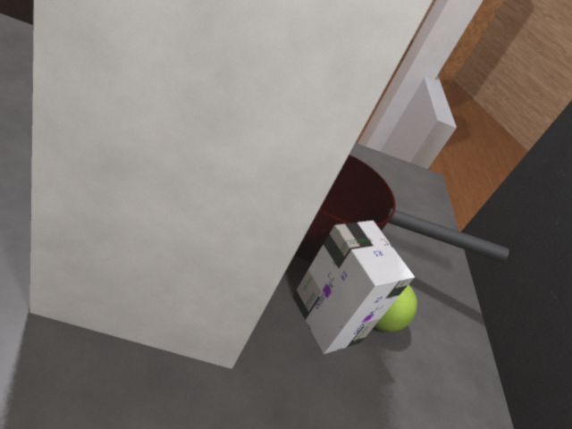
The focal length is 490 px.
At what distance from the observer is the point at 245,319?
48.7cm

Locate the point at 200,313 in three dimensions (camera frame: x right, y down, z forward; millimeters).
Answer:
(-85, 99, 487)

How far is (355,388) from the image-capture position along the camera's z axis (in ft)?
1.922

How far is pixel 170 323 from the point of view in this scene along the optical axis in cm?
50.3

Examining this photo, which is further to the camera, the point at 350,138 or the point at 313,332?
the point at 313,332

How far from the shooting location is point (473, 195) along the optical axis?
262.2cm

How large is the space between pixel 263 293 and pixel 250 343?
0.146m

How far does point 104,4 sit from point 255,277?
0.251 metres

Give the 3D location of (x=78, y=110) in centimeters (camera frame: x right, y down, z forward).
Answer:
(-14.8, -7.4, 34.8)

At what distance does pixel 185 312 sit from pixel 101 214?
136 millimetres

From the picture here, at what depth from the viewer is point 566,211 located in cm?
84.7

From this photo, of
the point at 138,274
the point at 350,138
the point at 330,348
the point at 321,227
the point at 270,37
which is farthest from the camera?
the point at 321,227

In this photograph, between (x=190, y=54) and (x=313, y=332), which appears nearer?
(x=190, y=54)

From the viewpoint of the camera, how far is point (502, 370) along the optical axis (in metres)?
0.873

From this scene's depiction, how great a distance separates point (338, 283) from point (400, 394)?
16.7cm

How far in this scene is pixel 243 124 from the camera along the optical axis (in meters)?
0.343

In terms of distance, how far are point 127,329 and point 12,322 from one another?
0.114 meters

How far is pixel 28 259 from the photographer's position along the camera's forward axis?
1.825 ft

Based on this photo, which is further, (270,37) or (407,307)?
(407,307)

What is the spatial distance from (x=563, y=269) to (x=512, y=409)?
0.250 m

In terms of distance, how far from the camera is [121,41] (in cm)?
31.2

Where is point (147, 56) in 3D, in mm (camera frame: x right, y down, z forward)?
(-90, -102, 317)

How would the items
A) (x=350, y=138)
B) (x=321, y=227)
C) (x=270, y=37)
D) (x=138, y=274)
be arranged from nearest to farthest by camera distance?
1. (x=270, y=37)
2. (x=350, y=138)
3. (x=138, y=274)
4. (x=321, y=227)
